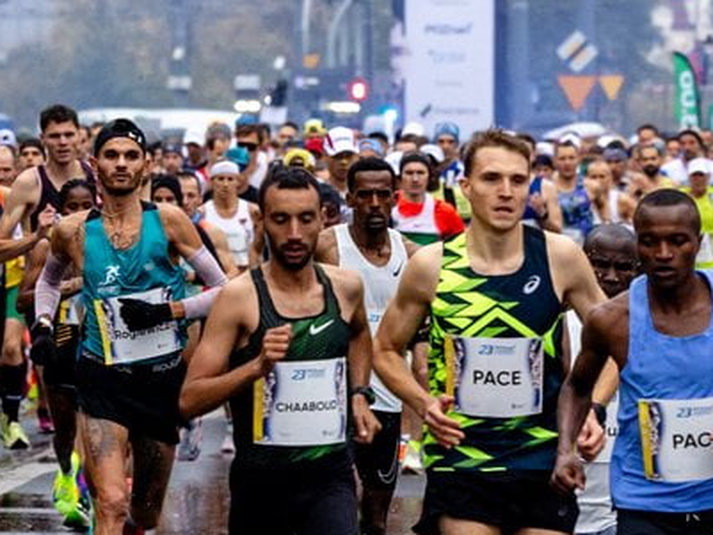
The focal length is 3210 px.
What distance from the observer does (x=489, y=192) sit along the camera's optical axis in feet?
28.2

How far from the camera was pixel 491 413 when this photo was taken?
853 cm

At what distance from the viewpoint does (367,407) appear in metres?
8.82

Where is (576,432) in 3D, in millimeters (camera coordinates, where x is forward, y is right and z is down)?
(8417, 577, 433)

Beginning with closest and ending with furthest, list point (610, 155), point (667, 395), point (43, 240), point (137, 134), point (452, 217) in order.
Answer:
point (667, 395) → point (137, 134) → point (43, 240) → point (452, 217) → point (610, 155)

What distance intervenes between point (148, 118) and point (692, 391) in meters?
66.9

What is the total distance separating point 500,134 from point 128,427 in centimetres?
285

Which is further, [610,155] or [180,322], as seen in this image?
[610,155]

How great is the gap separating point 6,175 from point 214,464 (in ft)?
8.40

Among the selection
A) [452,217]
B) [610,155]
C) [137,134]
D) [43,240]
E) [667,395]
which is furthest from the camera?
[610,155]

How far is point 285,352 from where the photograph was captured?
8651mm

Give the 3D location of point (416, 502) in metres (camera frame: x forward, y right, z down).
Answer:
(16.80, 0.32, 1.23)

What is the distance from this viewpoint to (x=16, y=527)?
15144 millimetres

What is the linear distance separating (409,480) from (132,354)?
6.93 m

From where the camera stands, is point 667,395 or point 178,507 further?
point 178,507

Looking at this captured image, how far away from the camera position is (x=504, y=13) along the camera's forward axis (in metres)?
60.0

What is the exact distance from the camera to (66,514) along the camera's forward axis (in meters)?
15.1

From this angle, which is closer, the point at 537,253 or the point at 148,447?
the point at 537,253

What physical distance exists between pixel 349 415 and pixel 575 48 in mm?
65463

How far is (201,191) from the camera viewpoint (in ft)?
81.7

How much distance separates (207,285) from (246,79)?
2034 inches

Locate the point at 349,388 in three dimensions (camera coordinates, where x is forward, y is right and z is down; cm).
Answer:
(885, -2, 33)

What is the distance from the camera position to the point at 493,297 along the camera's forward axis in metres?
8.61
